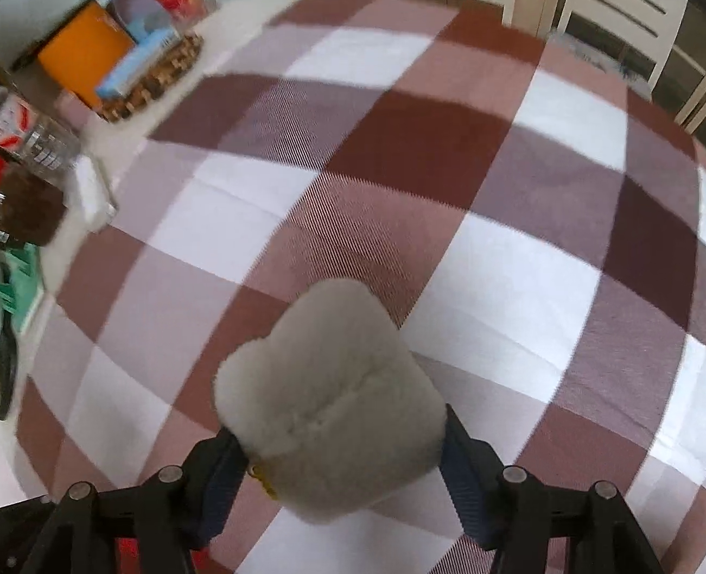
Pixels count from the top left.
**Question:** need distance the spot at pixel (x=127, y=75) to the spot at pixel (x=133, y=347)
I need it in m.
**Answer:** About 0.318 meters.

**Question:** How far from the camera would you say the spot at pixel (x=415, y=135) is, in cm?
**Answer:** The depth is 21.6 centimeters.

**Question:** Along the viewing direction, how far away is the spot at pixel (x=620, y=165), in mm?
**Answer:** It's roughly 184 millimeters from the lens.

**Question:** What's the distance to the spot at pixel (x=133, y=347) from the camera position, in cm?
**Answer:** 21.2 centimeters.

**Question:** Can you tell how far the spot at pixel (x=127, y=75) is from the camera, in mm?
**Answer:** The spot at pixel (x=127, y=75) sits about 265 millimeters away.

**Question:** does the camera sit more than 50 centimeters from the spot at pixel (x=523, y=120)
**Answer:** no

